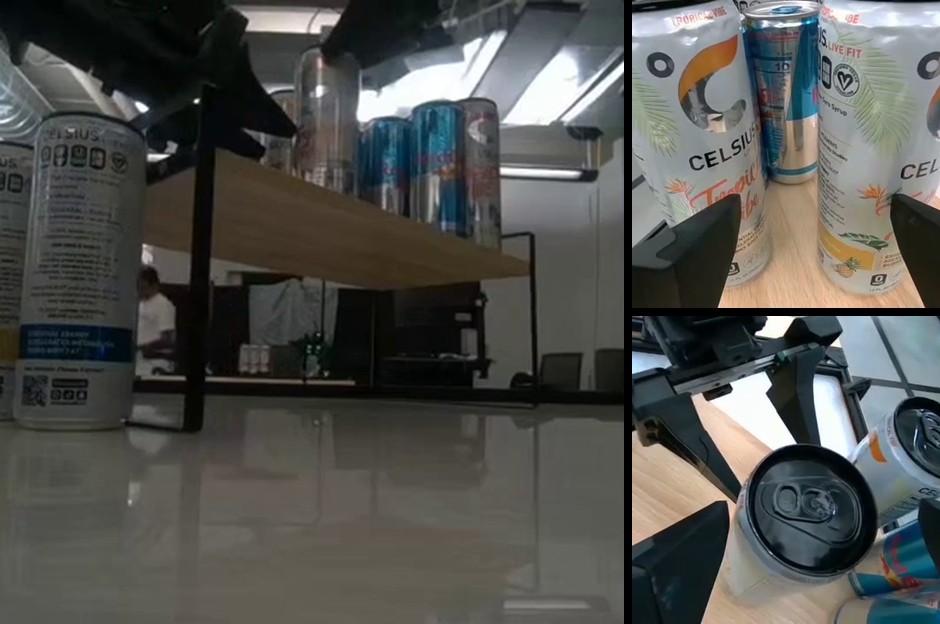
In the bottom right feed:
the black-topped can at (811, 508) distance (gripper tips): 0.2 inches.
